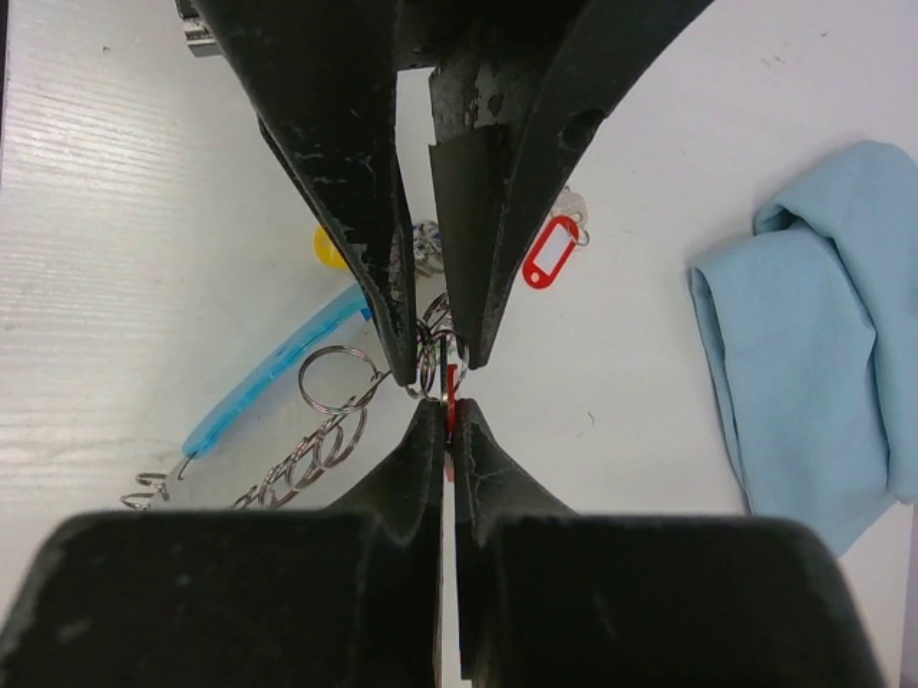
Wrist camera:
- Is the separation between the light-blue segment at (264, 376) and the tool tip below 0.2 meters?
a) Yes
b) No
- a)
